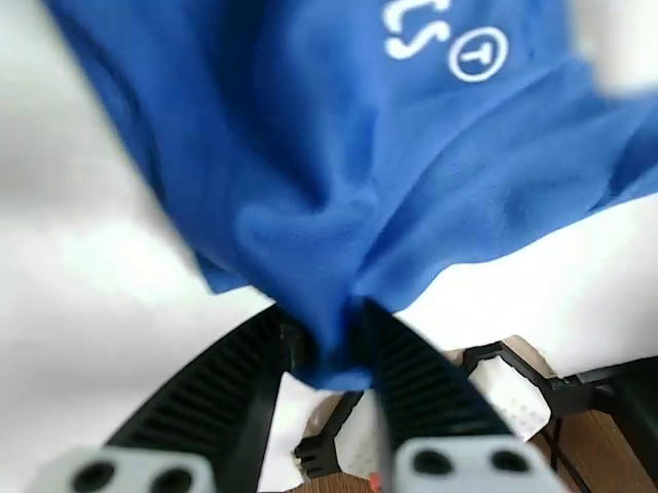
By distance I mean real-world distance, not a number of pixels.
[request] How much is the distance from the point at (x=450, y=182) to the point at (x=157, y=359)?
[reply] around 13.2 centimetres
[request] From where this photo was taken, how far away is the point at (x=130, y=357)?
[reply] around 18.5 centimetres
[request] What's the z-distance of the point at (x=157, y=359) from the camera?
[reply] around 18.7 centimetres
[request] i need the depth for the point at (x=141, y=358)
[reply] around 18.5 centimetres
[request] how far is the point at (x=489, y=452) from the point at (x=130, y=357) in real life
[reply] around 15.1 centimetres
